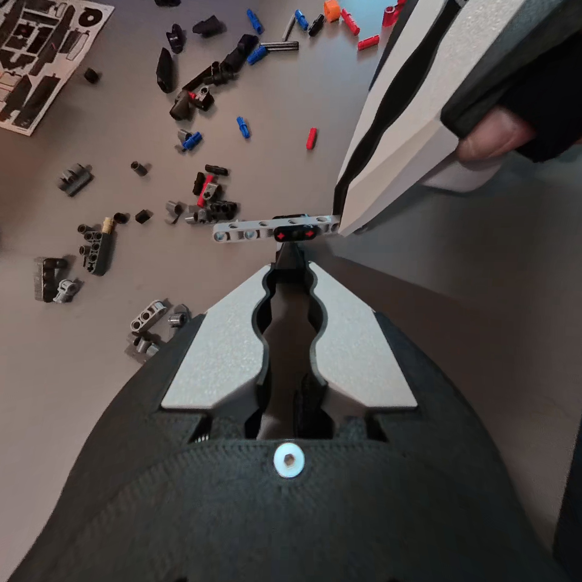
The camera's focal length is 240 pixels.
Q1. What distance separates the beam located at (249, 231) from the camera? A rough figure will do. Write numbers in words.
A1. Five inches

Q2. Is point (429, 37) nearer the camera than point (369, 69), or is it the reverse?
A2. Point (429, 37)

Q3. point (0, 110) further from lens than point (48, 481)
Answer yes or no.
A3. Yes

